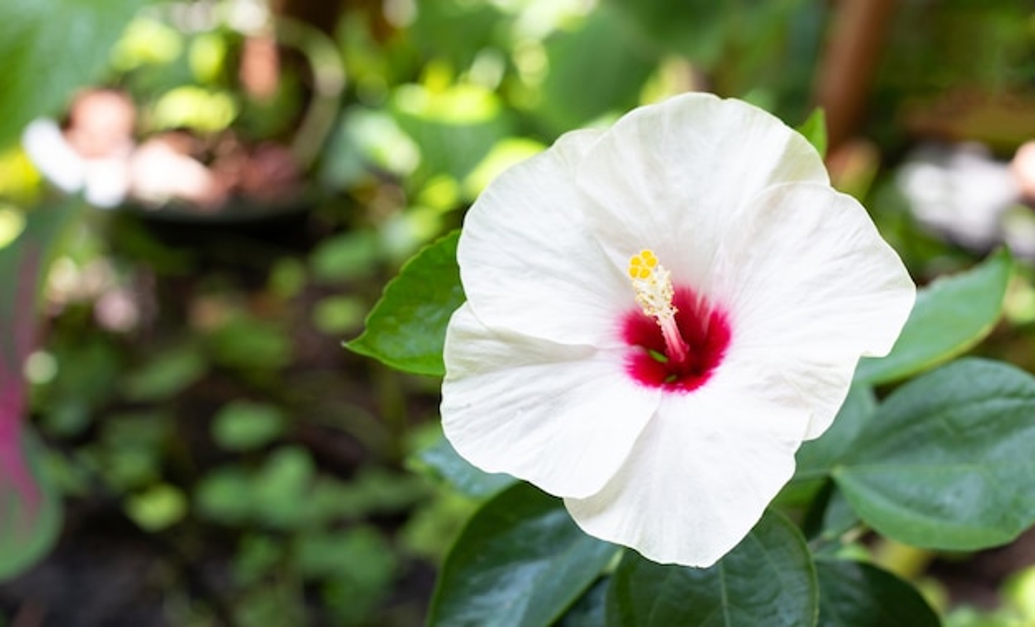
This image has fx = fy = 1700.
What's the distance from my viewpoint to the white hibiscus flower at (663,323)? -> Approximately 0.417 m.
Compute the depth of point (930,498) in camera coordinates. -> It's roughly 0.447 m from the lens.
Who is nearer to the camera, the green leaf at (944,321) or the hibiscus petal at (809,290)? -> Closer: the hibiscus petal
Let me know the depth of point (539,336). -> About 0.411 m.
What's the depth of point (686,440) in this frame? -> About 0.393 m from the camera.
